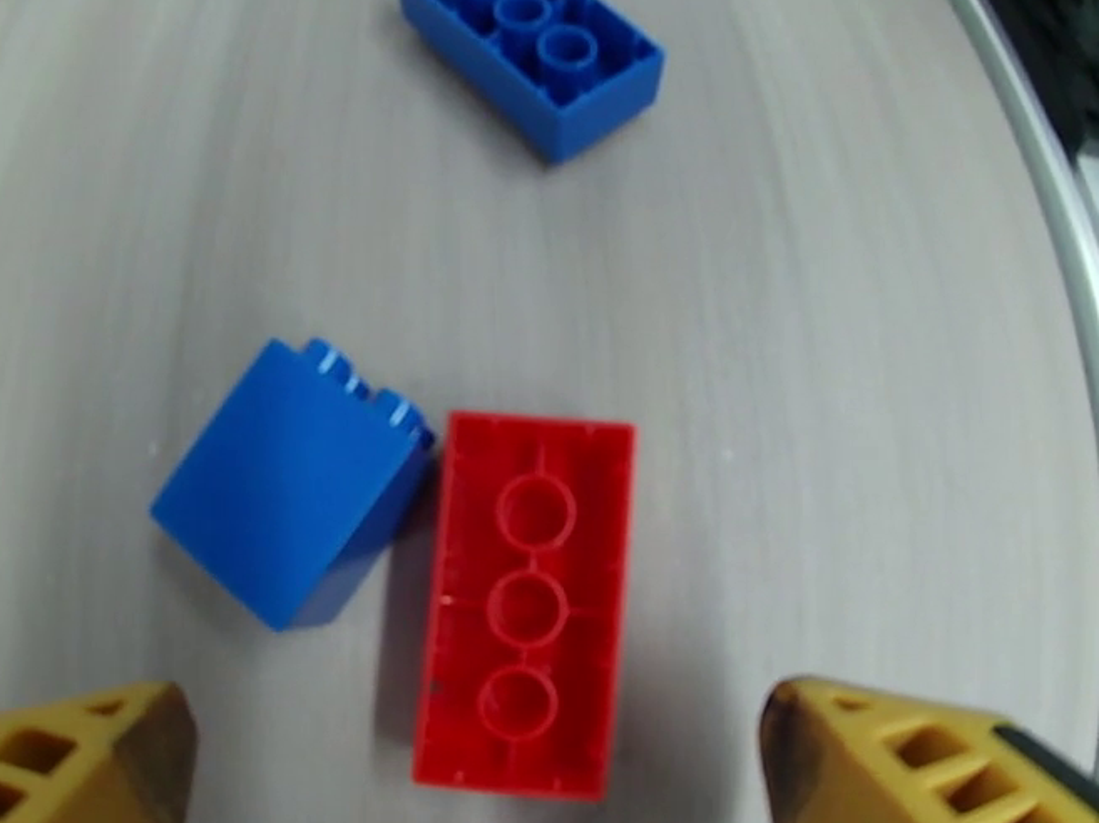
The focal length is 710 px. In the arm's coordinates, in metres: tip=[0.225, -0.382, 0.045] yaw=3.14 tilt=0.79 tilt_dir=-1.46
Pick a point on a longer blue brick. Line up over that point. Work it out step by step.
Longer blue brick: at (531, 39)
Spot straight below the gripper: (486, 716)
Offset right in the picture ≈ 0.012 m
Offset up in the picture ≈ 0.136 m
Picture right, in the arm's axes = (cos(yaw), sin(yaw)) = (cos(3.14), sin(3.14)) = (-1.000, 0.002)
Picture up, in the arm's axes = (-sin(yaw), cos(yaw)) = (-0.002, -1.000)
Move = offset right * picture right + offset up * picture up = 0.012 * (-1.000, 0.002) + 0.136 * (-0.002, -1.000) = (-0.012, -0.136) m
Target = tip + move = (0.225, -0.382) + (-0.012, -0.136) = (0.213, -0.518) m
Length of the move = sqrt((-0.012)^2 + (-0.136)^2) = 0.137 m
Already lined up (within 0.02 m)? 0.137 >= 0.02, so no
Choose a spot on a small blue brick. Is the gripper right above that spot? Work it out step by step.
Small blue brick: at (293, 482)
Spot straight below the gripper: (486, 716)
Offset right in the picture ≈ -0.030 m
Offset up in the picture ≈ 0.038 m
Picture right, in the arm's axes = (cos(yaw), sin(yaw)) = (cos(3.14), sin(3.14)) = (-1.000, 0.002)
Picture up, in the arm's axes = (-sin(yaw), cos(yaw)) = (-0.002, -1.000)
Move = offset right * picture right + offset up * picture up = -0.030 * (-1.000, 0.002) + 0.038 * (-0.002, -1.000) = (0.030, -0.038) m
Target = tip + move = (0.225, -0.382) + (0.030, -0.038) = (0.255, -0.420) m
Length of the move = sqrt(0.030^2 + (-0.038)^2) = 0.048 m
Lined up (within 0.02 m)? 0.048 >= 0.02, so no
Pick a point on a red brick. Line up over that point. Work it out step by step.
Red brick: at (527, 603)
Spot straight below the gripper: (486, 716)
Offset right in the picture ≈ 0.007 m
Offset up in the picture ≈ 0.019 m
Picture right, in the arm's axes = (cos(yaw), sin(yaw)) = (cos(3.14), sin(3.14)) = (-1.000, 0.002)
Picture up, in the arm's axes = (-sin(yaw), cos(yaw)) = (-0.002, -1.000)
Move = offset right * picture right + offset up * picture up = 0.007 * (-1.000, 0.002) + 0.019 * (-0.002, -1.000) = (-0.007, -0.019) m
Target = tip + move = (0.225, -0.382) + (-0.007, -0.019) = (0.218, -0.401) m
Length of the move = sqrt((-0.007)^2 + (-0.019)^2) = 0.02025 m
Already lined up (within 0.02 m)? 0.02025 >= 0.02, so no
